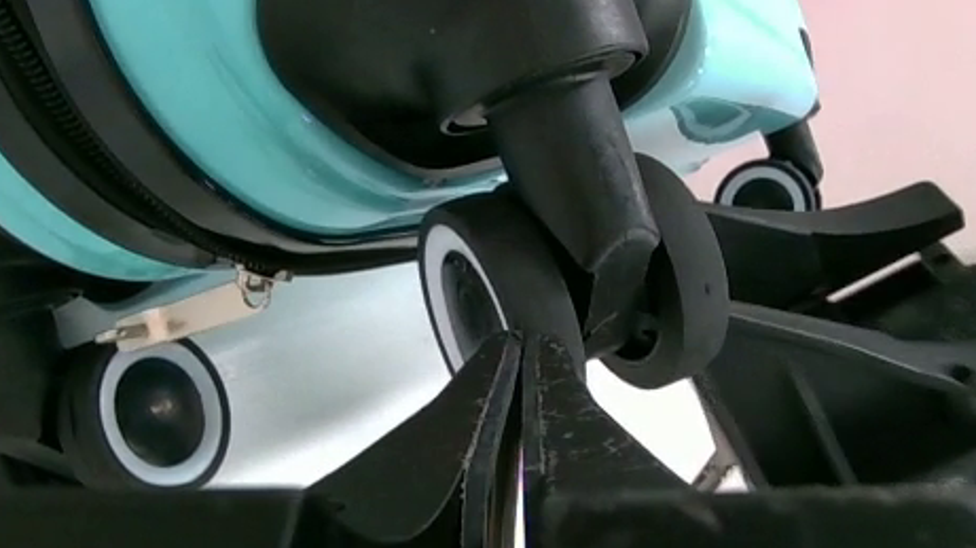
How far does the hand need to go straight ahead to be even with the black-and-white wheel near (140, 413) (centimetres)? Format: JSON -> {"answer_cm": 4.4}
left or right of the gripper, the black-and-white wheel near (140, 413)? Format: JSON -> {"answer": "left"}
